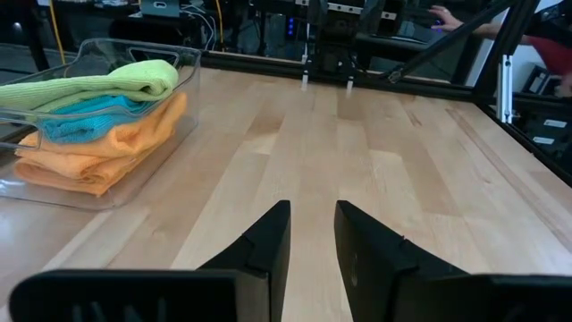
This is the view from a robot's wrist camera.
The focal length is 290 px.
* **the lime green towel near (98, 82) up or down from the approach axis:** up
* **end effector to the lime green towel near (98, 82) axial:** 0.184m
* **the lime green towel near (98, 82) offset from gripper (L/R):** left by 0.190m
